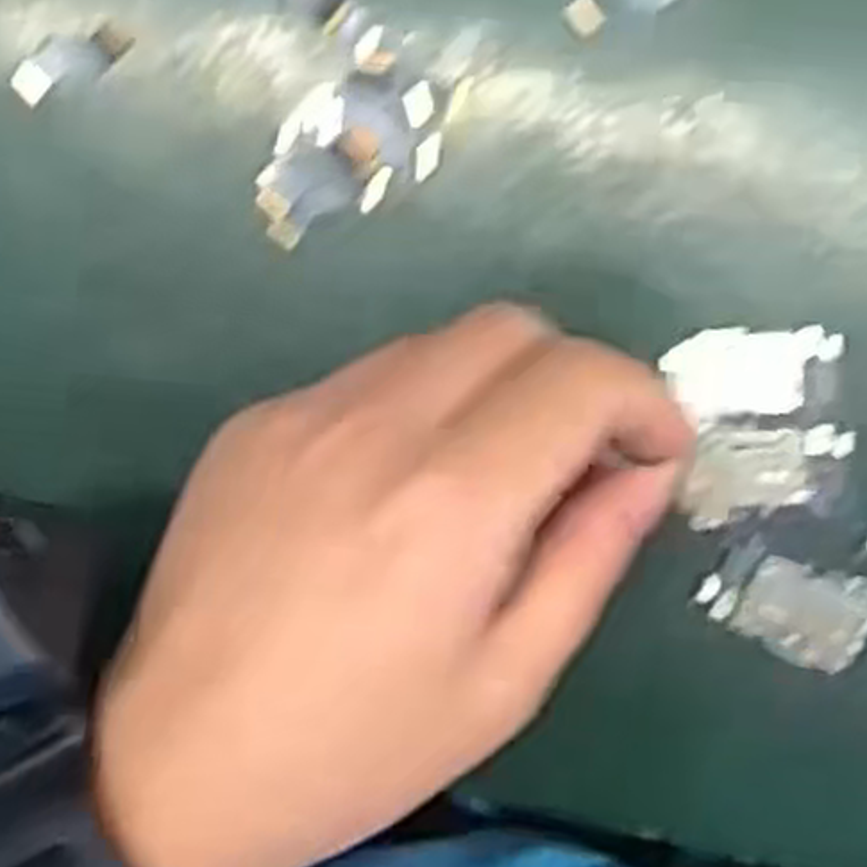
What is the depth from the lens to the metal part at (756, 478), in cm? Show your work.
Edge pixels: (683, 483), (840, 482)
Physical span across the view ~ 3.6 cm
Span in pixels = sqrt((840 - 683)**2 + (483 - 482)**2) = 157 px
Focal length ~ 1410 px
Depth = focal length * physical span / span in pixels = 1410 * 3.6 / 157 = 32.3 cm
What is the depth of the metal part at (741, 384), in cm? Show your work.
Edge pixels: (659, 369), (844, 351)
Physical span across the view ~ 4.2 cm
Span in pixels = sqrt((844 - 659)**2 + (369 - 351)**2) = 186 px
Depth = focal length * physical span / span in pixels = 1410 * 4.2 / 186 = 31.8 cm
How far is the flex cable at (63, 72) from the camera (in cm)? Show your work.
Edge pixels: (9, 90), (128, 36)
Physical span across the view ~ 3.0 cm
Span in pixels = sqrt((128 - 9)**2 + (90 - 36)**2) = 131 px
Depth = focal length * physical span / span in pixels = 1410 * 3.0 / 131 = 32.3 cm
